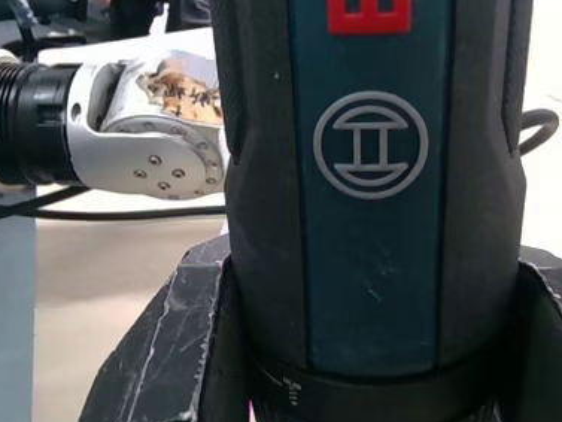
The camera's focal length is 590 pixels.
How far back from the lens is point (525, 23)? Roughly 5.9cm from the viewpoint.
Estimate the distance from the camera to point (336, 364). Roughly 7.1cm.
Camera-to-point (342, 361) range? Its depth is about 7.1cm.
i need the depth for point (337, 154) The camera is 6.1cm from point (337, 154).
